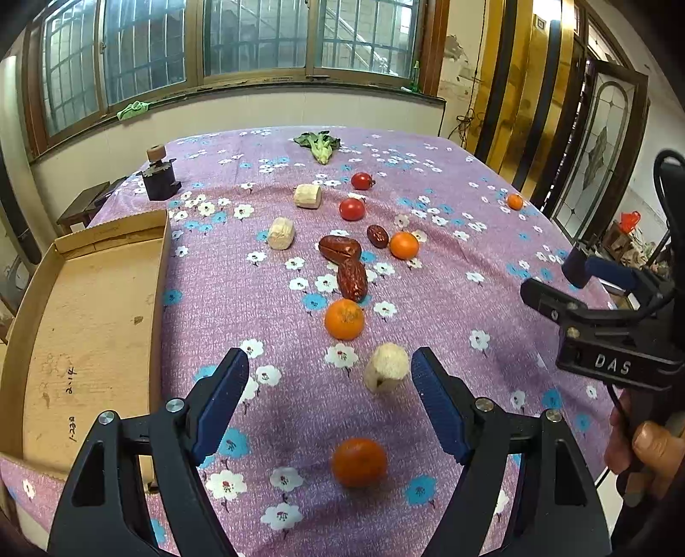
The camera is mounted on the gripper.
Camera-to-spot at pixel (215, 415) range? Use cm. -> 7.3 cm
the depth at the spot at pixel (159, 241)? Use cm. -> 28.7 cm
For the log: distance between the spot at pixel (119, 359) and the spot at pixel (295, 387)? Use cm. -> 16.2 cm
